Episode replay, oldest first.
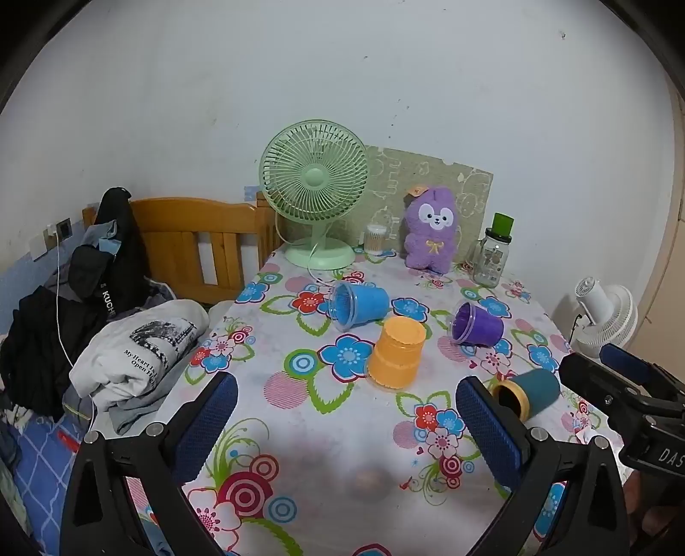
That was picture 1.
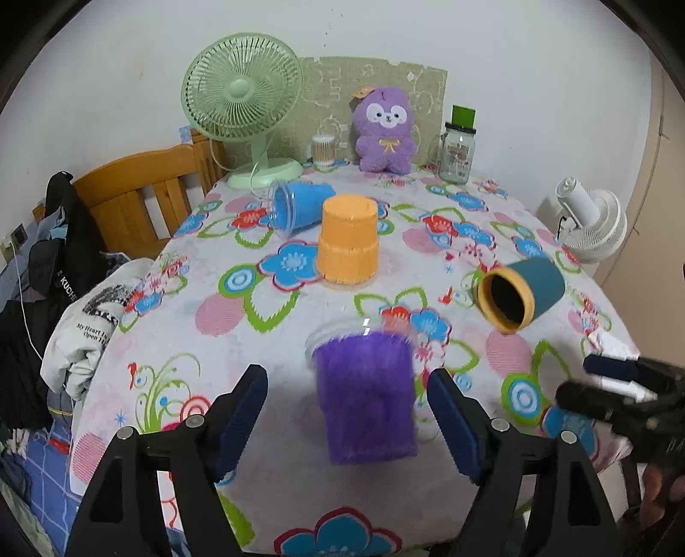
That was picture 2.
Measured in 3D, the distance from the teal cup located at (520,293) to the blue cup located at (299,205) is twenty-six centimetres.
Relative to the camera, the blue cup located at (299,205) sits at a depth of thirty-one centimetres.
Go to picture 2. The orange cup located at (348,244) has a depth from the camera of twenty-four centimetres.
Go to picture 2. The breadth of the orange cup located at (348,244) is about six centimetres.
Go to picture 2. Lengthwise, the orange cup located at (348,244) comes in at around nine centimetres.
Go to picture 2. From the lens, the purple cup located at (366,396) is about thirteen centimetres away.
